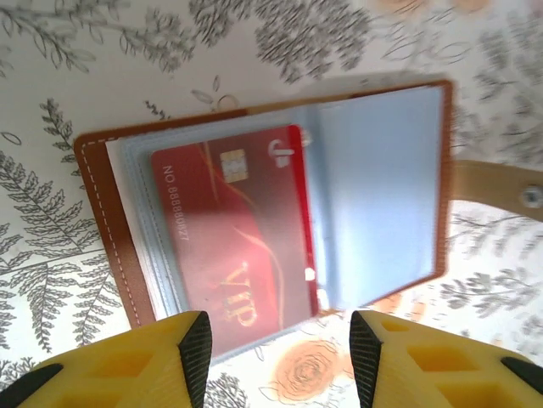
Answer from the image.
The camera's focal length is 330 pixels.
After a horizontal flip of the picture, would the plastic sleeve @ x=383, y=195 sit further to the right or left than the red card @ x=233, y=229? left
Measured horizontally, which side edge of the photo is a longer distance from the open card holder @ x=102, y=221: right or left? right
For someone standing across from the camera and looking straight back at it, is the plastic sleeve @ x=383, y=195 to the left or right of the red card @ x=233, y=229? left
